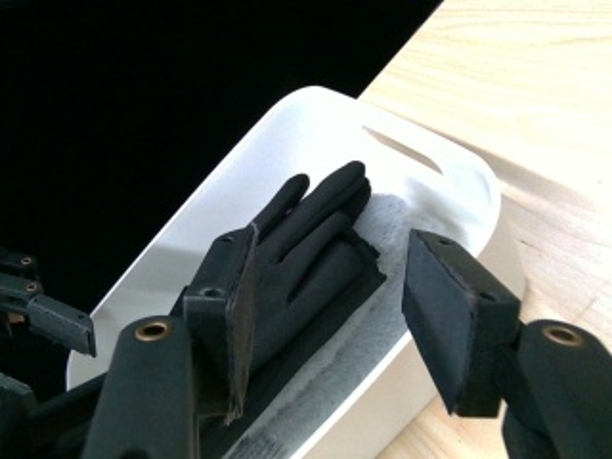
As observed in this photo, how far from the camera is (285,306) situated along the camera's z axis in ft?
0.69

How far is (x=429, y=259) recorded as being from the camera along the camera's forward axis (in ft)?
0.29

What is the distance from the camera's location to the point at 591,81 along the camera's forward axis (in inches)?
10.99

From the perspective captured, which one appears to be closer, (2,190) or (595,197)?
(595,197)

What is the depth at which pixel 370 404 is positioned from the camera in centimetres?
17.4

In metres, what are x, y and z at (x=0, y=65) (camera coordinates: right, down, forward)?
(-0.539, -0.289, 0.708)

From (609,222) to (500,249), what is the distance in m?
0.10

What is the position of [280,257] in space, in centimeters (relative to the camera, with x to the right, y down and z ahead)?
(-1.5, 1.5, 23.1)

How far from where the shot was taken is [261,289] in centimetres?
22.2

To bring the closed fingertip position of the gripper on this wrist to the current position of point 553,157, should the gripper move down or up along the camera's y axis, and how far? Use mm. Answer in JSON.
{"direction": "up", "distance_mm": 52}

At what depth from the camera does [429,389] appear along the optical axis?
21.8 cm

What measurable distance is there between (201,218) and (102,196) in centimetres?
68.3

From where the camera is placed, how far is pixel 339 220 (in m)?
0.23

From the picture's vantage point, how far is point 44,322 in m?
0.21

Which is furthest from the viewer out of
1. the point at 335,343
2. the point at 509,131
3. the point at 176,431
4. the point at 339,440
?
the point at 509,131

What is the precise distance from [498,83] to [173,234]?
275mm

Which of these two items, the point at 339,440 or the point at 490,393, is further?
the point at 339,440

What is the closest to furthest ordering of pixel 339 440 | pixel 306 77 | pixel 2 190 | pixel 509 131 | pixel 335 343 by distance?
pixel 339 440, pixel 335 343, pixel 509 131, pixel 2 190, pixel 306 77

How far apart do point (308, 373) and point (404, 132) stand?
0.477ft

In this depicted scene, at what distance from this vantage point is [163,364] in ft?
0.20

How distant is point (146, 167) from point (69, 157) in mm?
152

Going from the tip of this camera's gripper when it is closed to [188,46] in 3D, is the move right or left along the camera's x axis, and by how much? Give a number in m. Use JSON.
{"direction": "left", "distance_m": 0.244}

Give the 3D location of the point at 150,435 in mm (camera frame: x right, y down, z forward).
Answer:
(-18, 24, 48)

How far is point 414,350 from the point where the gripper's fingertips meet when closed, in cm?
8.3

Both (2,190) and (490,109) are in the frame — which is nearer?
(490,109)

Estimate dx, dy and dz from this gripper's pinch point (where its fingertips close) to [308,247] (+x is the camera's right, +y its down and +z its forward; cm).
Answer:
(-0.3, 0.3, 10.9)

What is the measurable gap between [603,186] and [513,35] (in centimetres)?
16.3
